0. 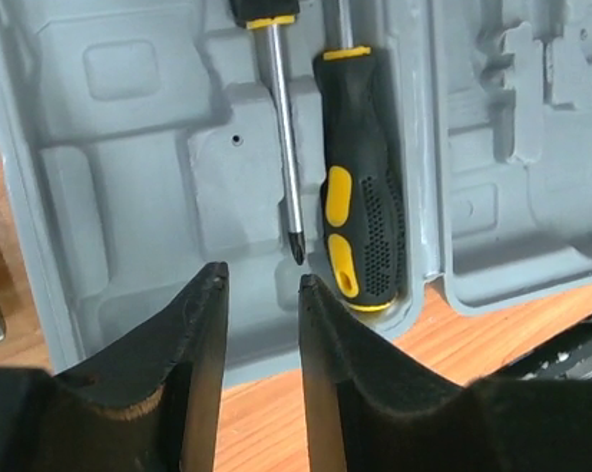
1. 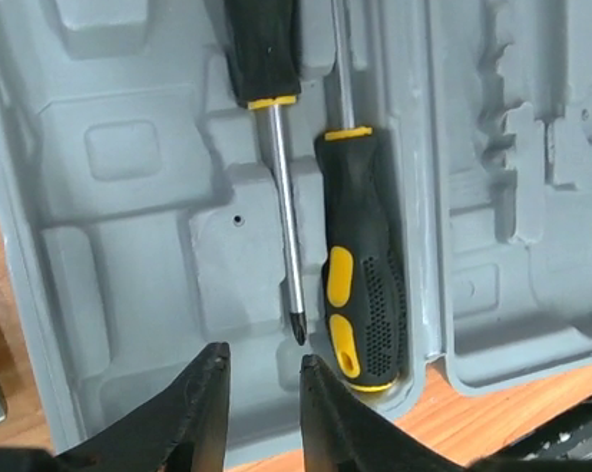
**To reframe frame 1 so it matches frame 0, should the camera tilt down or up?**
Down.

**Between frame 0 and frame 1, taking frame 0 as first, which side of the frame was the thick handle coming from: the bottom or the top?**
The top.

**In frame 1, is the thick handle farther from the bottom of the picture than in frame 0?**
No.

